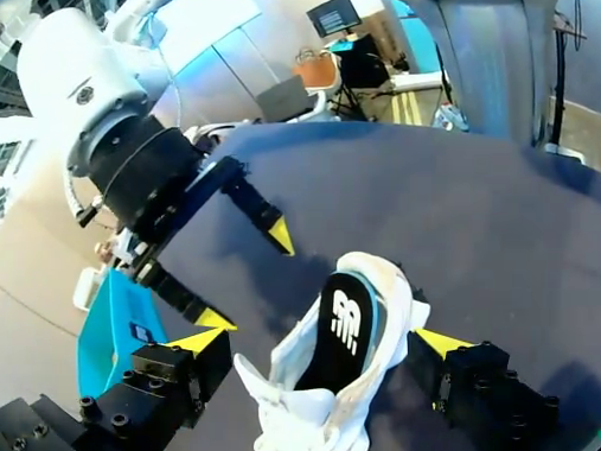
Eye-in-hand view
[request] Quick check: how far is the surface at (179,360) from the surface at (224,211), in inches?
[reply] 22.3 inches
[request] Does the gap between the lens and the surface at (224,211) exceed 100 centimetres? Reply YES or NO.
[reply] NO
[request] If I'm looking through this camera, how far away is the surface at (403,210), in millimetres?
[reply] 337 millimetres
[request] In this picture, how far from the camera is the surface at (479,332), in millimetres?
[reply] 195 millimetres
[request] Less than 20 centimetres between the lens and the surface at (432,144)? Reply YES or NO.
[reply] NO
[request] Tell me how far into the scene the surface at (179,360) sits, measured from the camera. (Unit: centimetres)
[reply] 6.7 centimetres
